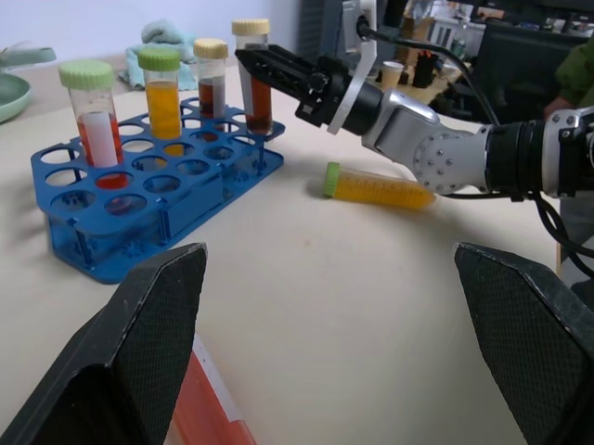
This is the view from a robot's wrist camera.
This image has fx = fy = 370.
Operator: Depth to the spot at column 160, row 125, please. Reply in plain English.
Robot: Seen from the camera, the spot at column 160, row 125 lies at a depth of 33.3 cm.
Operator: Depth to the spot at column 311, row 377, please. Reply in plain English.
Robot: Seen from the camera, the spot at column 311, row 377 lies at a depth of 21.0 cm.
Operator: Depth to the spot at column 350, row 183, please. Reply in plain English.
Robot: Seen from the camera, the spot at column 350, row 183 lies at a depth of 36.5 cm.
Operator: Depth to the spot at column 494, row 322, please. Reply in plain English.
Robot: Seen from the camera, the spot at column 494, row 322 lies at a depth of 8.3 cm.
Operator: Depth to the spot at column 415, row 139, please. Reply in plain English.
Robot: Seen from the camera, the spot at column 415, row 139 lies at a depth of 33.4 cm.
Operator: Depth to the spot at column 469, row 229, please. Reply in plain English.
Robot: Seen from the camera, the spot at column 469, row 229 lies at a depth of 35.2 cm.
